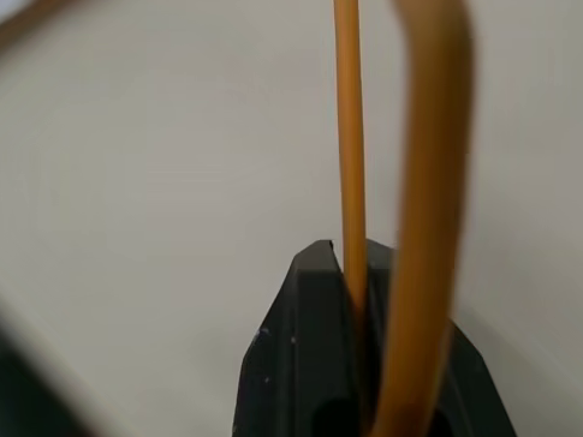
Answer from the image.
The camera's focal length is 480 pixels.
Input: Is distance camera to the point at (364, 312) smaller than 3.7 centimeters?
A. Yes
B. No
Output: B
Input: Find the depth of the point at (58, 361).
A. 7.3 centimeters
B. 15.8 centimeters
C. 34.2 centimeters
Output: B
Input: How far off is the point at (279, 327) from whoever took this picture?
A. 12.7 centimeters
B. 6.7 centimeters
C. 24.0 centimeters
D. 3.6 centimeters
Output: B
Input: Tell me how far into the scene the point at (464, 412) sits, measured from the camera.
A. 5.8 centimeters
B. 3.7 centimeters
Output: A
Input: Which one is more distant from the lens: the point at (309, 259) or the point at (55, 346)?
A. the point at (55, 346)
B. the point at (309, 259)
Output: A
